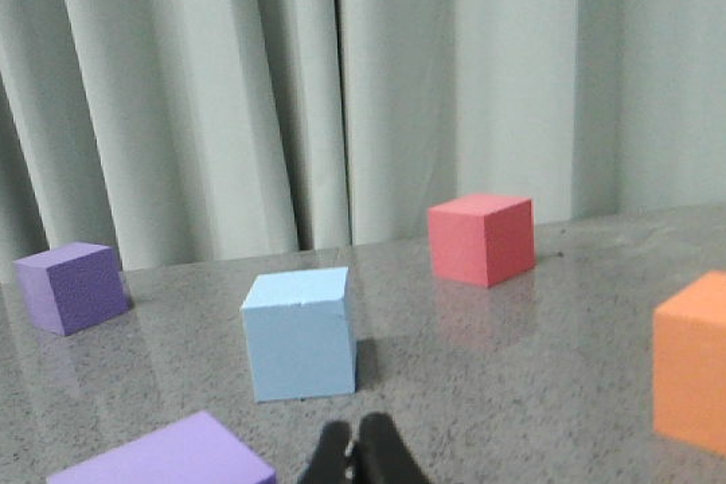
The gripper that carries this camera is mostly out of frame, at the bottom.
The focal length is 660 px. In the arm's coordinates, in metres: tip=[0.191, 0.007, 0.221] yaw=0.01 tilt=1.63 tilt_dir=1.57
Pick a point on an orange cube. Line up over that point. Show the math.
Orange cube: pixel (719, 350)
Going straight down, the gripper lands: below the image
Gap right in the image ≈ 0.141 m
Gap up in the image ≈ 0.161 m
Image right, in the arm's axes = (cos(yaw), sin(yaw)) = (cos(0.01), sin(0.01)) = (1.000, 0.010)
Image up, in the arm's axes = (-sin(yaw), cos(yaw)) = (-0.010, 1.000)
Move = gap right * image right + gap up * image up = 0.141 * (1.000, 0.010) + 0.161 * (-0.010, 1.000) = (0.139, 0.162) m
Goal = tip + move = (0.191, 0.007) + (0.139, 0.162) = (0.330, 0.169) m
Distance to move = sqrt(0.139^2 + 0.162^2) = 0.213 m
Lined up before the move (within 0.02 m)? 0.213 >= 0.02, so no
